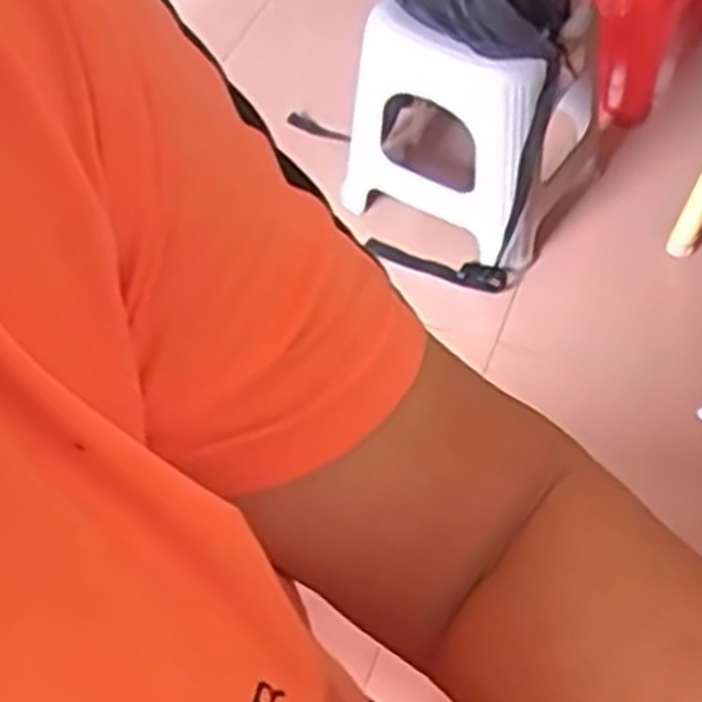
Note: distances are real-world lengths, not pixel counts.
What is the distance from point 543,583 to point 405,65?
1175 millimetres

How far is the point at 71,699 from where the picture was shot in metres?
0.225

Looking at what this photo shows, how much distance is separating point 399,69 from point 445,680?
1.159m

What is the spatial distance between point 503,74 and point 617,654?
1.112 meters

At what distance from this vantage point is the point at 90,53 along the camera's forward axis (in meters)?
0.222

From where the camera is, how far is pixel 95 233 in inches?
8.60

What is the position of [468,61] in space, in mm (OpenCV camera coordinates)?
(148, -354, 1303)

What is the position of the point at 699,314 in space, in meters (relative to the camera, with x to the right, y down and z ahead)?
(0.525, -0.057, 1.514)

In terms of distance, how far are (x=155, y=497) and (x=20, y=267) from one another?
0.055 meters

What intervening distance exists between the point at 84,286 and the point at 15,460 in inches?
1.48

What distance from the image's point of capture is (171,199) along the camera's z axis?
0.768ft

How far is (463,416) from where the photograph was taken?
31.2 centimetres

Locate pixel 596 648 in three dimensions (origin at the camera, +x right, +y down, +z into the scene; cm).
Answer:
(6.9, 8.3, 27.7)

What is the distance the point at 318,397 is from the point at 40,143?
0.299 ft

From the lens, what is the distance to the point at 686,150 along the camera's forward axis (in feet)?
5.506

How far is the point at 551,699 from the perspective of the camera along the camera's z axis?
11.36 inches

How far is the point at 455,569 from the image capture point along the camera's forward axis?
315 mm

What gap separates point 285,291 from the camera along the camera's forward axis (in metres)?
0.258
